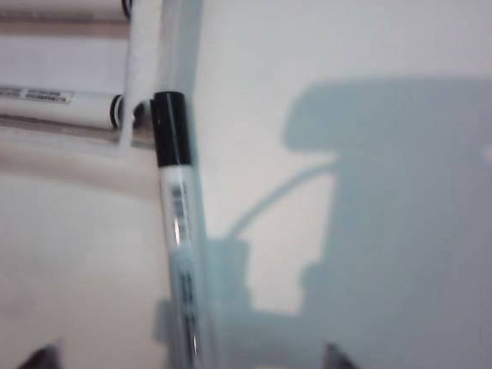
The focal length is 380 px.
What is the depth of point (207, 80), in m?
0.176
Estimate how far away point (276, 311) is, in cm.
17.1
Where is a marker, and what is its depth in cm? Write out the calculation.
Position in the image: (97, 110)
Opposite edges: (34, 119), (37, 87)
Apparent size = sqrt((37 - 34)^2 + (119 - 87)^2) = 32 px
Real size ≈ 1.5 cm
Depth = focal length * real size / apparent size = 380 * 1.5 / 32 = 17.8 cm
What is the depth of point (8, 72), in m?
0.195
